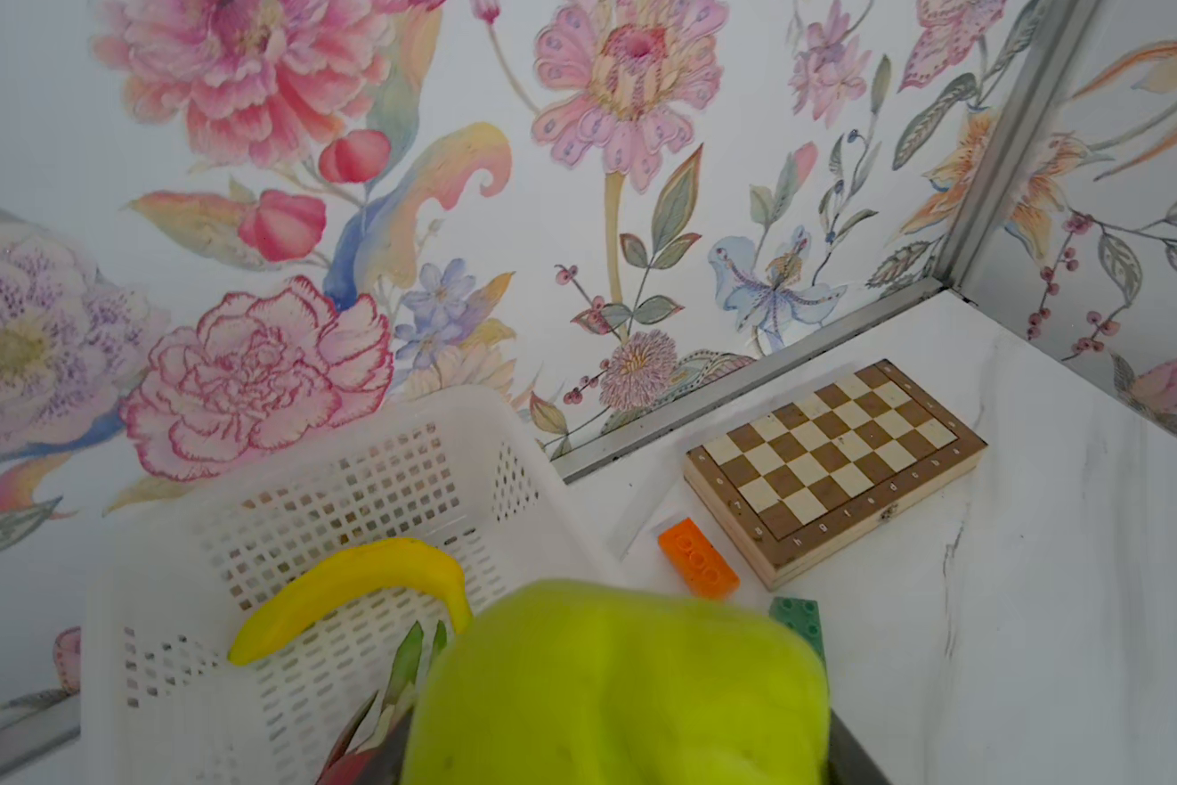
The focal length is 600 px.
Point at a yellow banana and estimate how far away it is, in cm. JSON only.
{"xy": [344, 591], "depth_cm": 42.2}
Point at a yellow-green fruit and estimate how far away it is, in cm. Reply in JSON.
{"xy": [604, 759], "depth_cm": 6.8}
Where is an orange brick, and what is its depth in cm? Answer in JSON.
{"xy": [696, 559], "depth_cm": 46.8}
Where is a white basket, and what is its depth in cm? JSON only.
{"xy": [328, 479], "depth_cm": 41.8}
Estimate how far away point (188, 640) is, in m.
0.382
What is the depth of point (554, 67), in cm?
36.4
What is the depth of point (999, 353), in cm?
65.2
